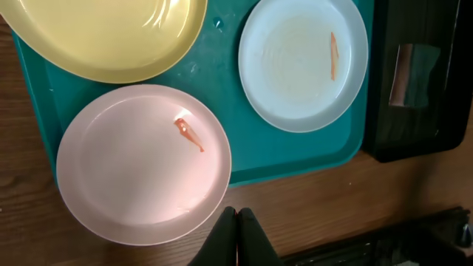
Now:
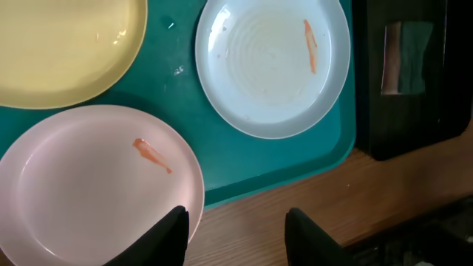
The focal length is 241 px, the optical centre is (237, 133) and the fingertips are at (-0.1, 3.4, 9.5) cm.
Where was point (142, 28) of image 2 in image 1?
[199, 22]
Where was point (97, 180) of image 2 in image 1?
[141, 150]
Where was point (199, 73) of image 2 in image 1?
[240, 67]
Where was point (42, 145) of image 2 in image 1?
[102, 114]
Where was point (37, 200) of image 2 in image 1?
[90, 163]
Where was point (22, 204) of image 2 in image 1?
[80, 165]
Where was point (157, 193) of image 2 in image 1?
[189, 167]
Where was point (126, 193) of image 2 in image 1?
[162, 165]
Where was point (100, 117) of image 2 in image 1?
[153, 95]
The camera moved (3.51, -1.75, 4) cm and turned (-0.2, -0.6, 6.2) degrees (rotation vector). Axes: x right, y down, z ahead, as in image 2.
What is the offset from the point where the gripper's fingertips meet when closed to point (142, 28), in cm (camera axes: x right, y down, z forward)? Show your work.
Match in image 1: (199, 22)
Lens distortion: small
Without the rotation = (199, 22) rotated by (0.2, 0.6, -6.2) degrees = (190, 26)
Shift in x = 190 − 142 = 48 px
Pixels from centre = 190 − 237 = -47 px
Depth = (focal length × move right − pixels from centre × move ahead) ÷ shift = (241 × 3.51 − (-47) × 4) ÷ 48 = (845.91 − (-188)) ÷ 48 = 1033.91 ÷ 48 = 21.5 cm
Right of the camera ≈ -8.6 cm
Down from the camera ≈ -9.5 cm
Offset = (right, down, depth) − fingertips = (-8.6, -9.5, 21.5) − (-0.1, 3.4, 9.5) = (-8.5, -12.9, 12.0) cm
Is that point where the fingertips would close? no
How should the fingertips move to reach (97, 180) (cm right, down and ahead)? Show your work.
Match in image 1: (141, 150)
Lens distortion: small
Without the rotation = (141, 150) rotated by (0.2, 0.6, -6.2) degrees = (146, 159)
Shift in x = 146 − 97 = 49 px
Pixels from centre = 146 − 237 = -91 px
Depth = (focal length × move right − pixels from centre × move ahead) ÷ shift = (241 × 3.51 − (-91) × 4) ÷ 49 = (845.91 − (-364)) ÷ 49 = 1209.91 ÷ 49 = 24.7 cm
Right of the camera ≈ -14.5 cm
Down from the camera ≈ 4.9 cm
Offset = (right, down, depth) − fingertips = (-14.5, 4.9, 24.7) − (-0.1, 3.4, 9.5) = (-14.4, 1.5, 15.2) cm
Is that point where the fingertips would close? no
